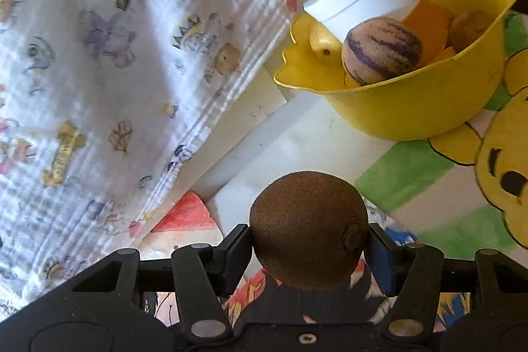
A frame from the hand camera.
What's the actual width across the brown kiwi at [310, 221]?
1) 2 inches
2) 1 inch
1)
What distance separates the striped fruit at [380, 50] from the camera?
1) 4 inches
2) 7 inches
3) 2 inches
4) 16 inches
2)
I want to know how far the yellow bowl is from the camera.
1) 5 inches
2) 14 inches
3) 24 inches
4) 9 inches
4)
